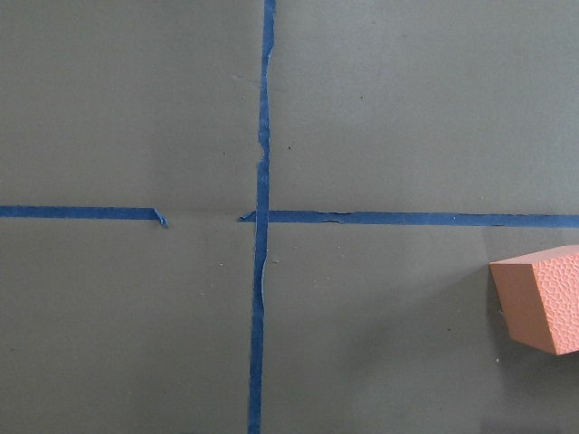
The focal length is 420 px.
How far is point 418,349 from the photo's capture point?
1.074 ft

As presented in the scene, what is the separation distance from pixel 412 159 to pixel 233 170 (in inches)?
5.77

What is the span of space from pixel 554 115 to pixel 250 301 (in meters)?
0.291

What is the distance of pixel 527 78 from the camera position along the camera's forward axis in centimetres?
34.5

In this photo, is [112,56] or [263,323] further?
[112,56]

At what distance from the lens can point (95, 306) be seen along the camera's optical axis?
1.114 feet

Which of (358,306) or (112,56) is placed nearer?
(358,306)

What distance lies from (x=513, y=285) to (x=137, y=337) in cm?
29.0

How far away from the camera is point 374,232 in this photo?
1.107 ft

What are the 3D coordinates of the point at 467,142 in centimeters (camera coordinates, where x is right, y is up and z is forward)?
(14.4, 6.0, 34.2)

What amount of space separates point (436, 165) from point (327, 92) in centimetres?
10.8

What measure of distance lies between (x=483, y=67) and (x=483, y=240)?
144 millimetres

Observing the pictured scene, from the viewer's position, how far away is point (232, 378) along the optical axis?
1.084ft

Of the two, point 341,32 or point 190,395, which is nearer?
point 190,395

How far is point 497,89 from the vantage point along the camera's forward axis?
13.59 inches

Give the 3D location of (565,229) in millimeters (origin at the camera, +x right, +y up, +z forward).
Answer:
(219, -11, 332)

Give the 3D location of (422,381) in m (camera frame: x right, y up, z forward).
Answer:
(0.103, -0.129, 0.325)

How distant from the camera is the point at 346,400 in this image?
326 mm

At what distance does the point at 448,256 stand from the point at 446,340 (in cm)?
6.6

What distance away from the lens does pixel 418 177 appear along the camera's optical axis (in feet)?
1.117

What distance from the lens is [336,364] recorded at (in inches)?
12.93
